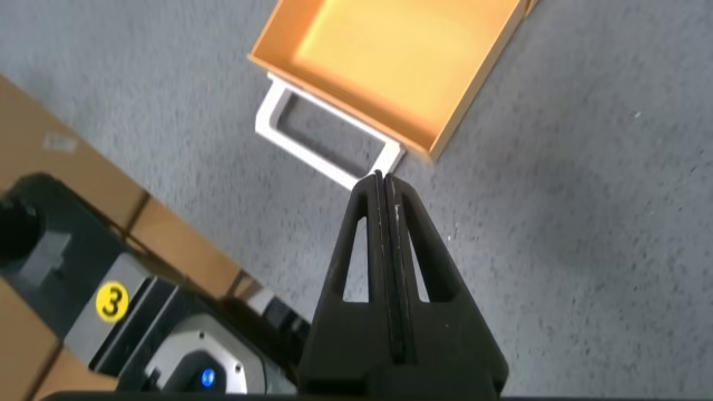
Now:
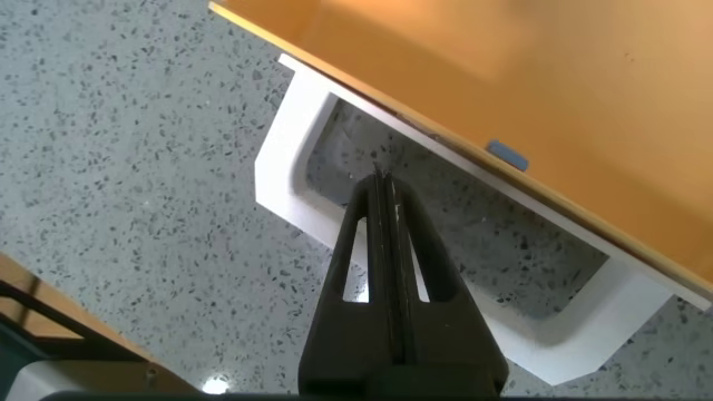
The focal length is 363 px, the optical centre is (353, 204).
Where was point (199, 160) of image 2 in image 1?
[235, 129]
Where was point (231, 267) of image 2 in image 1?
[242, 177]
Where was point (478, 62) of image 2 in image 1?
[346, 83]
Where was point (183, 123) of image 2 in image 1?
[230, 113]
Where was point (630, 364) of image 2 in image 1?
hidden
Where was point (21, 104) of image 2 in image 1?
[161, 108]
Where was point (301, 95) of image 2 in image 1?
[274, 90]
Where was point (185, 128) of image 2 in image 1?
[231, 115]
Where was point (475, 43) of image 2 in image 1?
[345, 77]
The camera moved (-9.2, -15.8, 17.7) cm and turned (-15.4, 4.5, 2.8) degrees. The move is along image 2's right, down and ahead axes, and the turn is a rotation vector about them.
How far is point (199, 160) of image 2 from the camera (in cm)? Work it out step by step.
In image 1: (235, 129)
Lens distortion: small
With the camera's turn undone = (235, 129) rotated by (15.4, -4.5, -2.8) degrees = (182, 22)
Disparity in y = 22 - 160 = -138 px
Pixels from centre = 22 - 204 = -182 px
Depth = (focal length * move down - pixels from centre * move ahead) / disparity = (363 * (-15.8) - (-182) * 17.7) / (-138) = (-5735.4 - (-3221.4)) / (-138) = -2514 / (-138) = 18.2 cm
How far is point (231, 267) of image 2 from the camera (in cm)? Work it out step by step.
In image 1: (242, 177)
Lens distortion: small
With the camera's turn undone = (242, 177) rotated by (15.4, -4.5, -2.8) degrees = (199, 79)
Disparity in y = 79 - 267 = -188 px
Pixels from centre = 79 - 204 = -125 px
Depth = (focal length * move down - pixels from centre * move ahead) / disparity = (363 * (-15.8) - (-125) * 17.7) / (-188) = (-5735.4 - (-2212.5)) / (-188) = -3522.9 / (-188) = 18.7 cm
